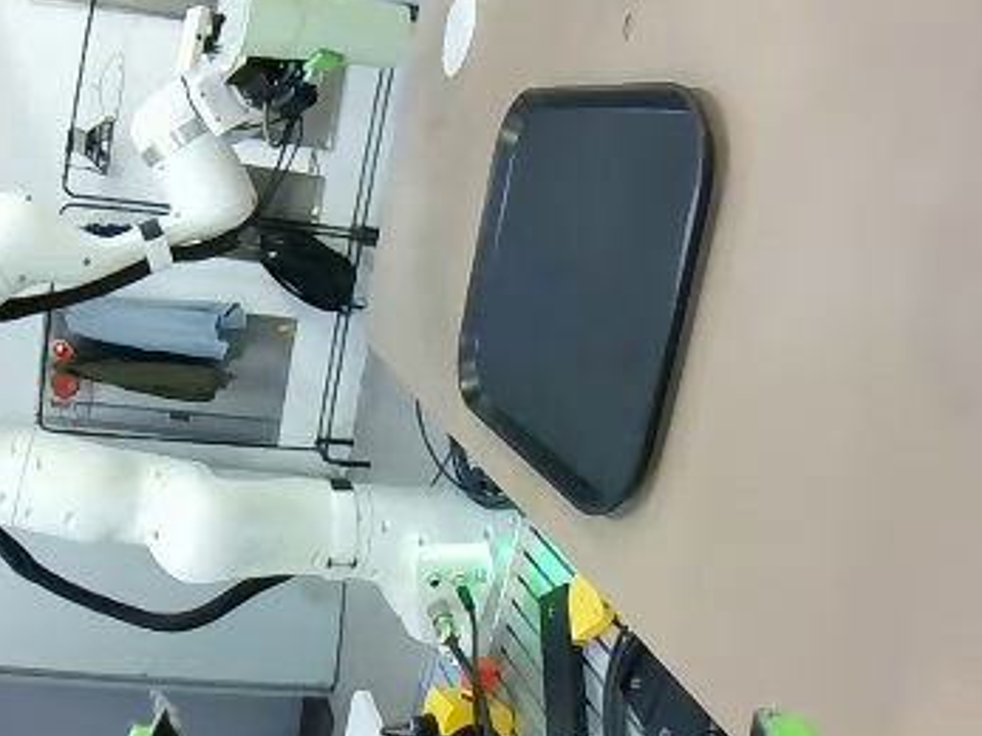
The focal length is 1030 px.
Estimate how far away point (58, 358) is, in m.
4.15
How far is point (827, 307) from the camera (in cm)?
44.3
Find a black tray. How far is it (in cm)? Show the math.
Pixel: (601, 168)
Endpoints: (545, 476), (618, 89)
Apparent span = sqrt((618 - 545)**2 + (476 - 89)**2) = 394 px
Actual span ~ 26.3 cm
Distance from the camera = focal length * actual span / apparent span = 1030 * 26.3 / 394 = 68.8 cm
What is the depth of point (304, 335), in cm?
453.4
